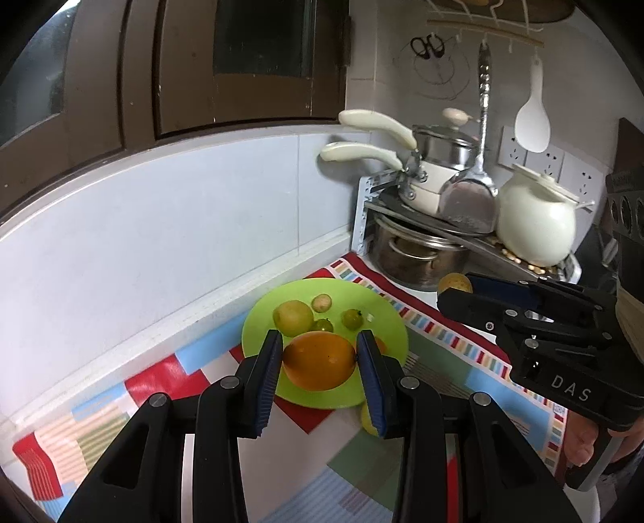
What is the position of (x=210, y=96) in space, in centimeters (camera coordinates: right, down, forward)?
(-14.2, -22.9, 23.9)

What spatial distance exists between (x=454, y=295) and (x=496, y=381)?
26.7 centimetres

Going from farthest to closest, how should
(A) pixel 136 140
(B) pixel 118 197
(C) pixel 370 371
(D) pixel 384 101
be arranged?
(D) pixel 384 101
(A) pixel 136 140
(B) pixel 118 197
(C) pixel 370 371

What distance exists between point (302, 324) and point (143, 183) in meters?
0.248

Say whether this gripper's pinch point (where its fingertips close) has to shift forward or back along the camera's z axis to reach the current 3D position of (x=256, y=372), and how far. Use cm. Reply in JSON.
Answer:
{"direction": "back", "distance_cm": 4.4}

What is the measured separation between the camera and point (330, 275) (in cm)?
42.8

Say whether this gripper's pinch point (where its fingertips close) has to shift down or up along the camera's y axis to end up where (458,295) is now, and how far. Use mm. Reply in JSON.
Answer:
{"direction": "up", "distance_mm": 22}

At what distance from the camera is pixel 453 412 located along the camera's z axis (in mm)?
63

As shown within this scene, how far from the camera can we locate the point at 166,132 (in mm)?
224

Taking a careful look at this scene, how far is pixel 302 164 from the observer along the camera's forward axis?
333 millimetres

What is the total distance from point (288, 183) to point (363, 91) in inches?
10.34

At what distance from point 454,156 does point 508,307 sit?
315mm

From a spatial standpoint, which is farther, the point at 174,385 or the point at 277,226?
the point at 277,226

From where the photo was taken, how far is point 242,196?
287mm

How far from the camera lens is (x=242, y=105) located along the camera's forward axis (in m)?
0.279

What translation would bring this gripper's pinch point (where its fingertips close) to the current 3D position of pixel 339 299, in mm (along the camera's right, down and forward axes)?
(31, 7, 253)

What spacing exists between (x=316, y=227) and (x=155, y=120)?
0.308 meters

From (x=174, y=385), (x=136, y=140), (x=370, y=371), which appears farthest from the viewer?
(x=174, y=385)

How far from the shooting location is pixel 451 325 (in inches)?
13.94

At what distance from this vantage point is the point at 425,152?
34.0 centimetres

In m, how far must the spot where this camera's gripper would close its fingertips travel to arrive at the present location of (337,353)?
0.018

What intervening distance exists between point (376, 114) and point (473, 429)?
13.76 inches

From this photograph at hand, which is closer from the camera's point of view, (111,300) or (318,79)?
(111,300)

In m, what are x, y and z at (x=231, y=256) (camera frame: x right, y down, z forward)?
(-0.117, -0.022, 0.315)

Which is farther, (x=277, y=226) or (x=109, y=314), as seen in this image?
(x=277, y=226)

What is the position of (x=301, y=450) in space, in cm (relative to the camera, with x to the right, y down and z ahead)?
(-1.9, 18.4, 20.8)

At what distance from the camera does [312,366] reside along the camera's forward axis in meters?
0.112
